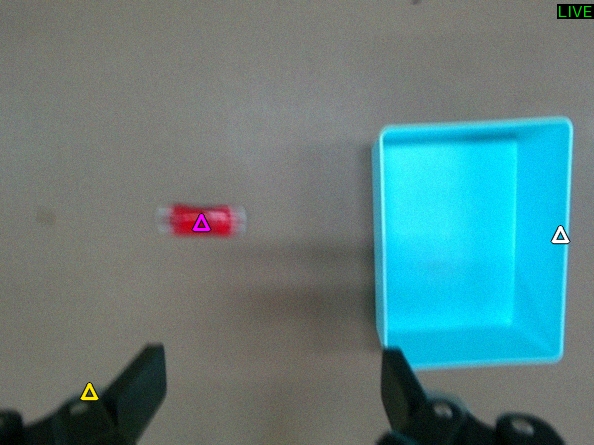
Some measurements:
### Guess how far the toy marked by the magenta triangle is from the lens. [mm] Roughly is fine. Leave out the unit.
567

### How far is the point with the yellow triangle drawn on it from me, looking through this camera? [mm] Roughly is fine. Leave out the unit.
604

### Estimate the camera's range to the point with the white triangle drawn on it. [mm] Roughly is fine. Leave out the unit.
474

